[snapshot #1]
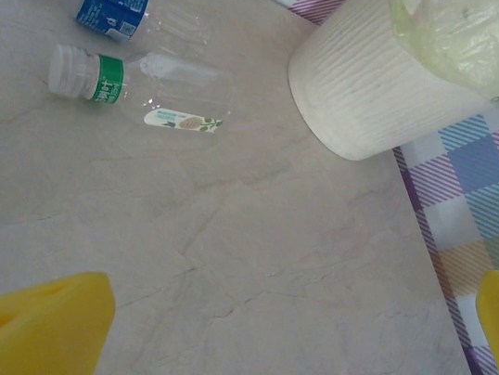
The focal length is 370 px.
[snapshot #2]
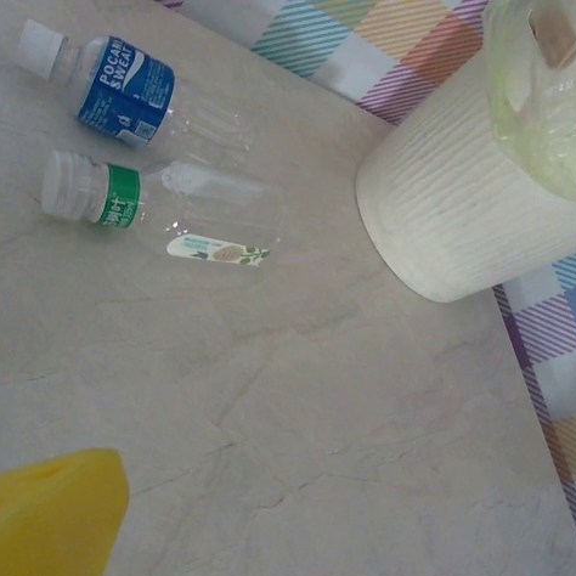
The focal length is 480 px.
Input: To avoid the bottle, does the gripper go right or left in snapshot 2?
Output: Right.
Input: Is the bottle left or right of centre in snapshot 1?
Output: Left.
